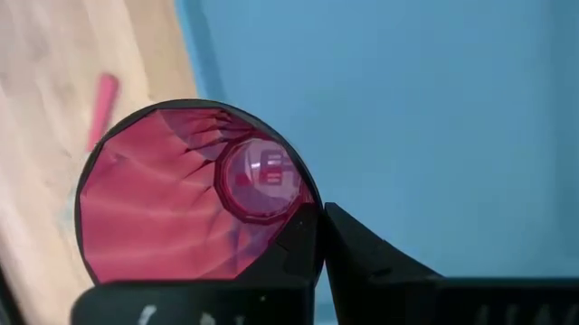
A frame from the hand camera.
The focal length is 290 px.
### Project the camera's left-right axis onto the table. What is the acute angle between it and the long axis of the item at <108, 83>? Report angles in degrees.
69

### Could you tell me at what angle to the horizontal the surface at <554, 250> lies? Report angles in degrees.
7

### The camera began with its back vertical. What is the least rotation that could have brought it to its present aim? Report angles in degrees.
75

